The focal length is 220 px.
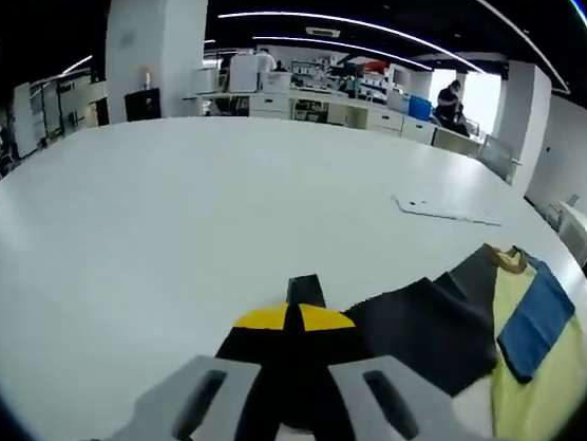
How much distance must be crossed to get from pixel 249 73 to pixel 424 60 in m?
6.40

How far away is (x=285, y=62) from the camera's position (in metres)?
5.43

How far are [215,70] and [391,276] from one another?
2.45 meters

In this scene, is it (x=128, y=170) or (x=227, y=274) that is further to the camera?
(x=128, y=170)

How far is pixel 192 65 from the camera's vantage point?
204.7 centimetres

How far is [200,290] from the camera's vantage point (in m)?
0.19

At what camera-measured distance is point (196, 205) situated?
304 mm

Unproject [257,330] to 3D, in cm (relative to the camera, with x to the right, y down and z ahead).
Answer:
(-1.5, 4.6, 8.5)

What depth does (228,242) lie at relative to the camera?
0.25m

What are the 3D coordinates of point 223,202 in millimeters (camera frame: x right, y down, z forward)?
(-104, -26, 318)

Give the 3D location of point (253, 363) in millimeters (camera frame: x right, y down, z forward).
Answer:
(-13, 49, 64)

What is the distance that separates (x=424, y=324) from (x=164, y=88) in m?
2.56

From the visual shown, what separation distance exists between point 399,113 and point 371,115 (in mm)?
460

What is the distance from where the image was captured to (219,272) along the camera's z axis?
0.701 feet

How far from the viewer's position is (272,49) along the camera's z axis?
520.3 cm

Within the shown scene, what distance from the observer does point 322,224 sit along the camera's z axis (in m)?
0.29

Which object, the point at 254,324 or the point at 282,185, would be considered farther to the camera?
the point at 282,185

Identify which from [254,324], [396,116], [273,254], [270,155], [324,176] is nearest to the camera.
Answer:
[254,324]

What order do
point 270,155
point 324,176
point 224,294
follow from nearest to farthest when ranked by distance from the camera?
point 224,294
point 324,176
point 270,155

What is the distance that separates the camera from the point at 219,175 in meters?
0.39

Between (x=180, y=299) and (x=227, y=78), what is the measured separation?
2359 mm

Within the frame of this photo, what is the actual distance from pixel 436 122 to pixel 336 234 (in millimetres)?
2653
